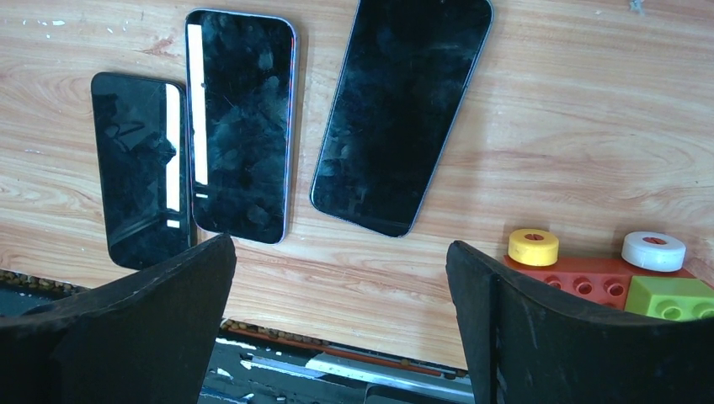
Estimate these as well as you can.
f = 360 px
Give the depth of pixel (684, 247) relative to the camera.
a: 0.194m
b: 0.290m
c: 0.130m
a
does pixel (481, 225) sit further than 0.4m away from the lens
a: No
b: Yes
a
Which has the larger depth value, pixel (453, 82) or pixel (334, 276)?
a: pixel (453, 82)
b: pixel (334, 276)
b
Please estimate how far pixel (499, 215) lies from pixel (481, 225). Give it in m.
0.013m
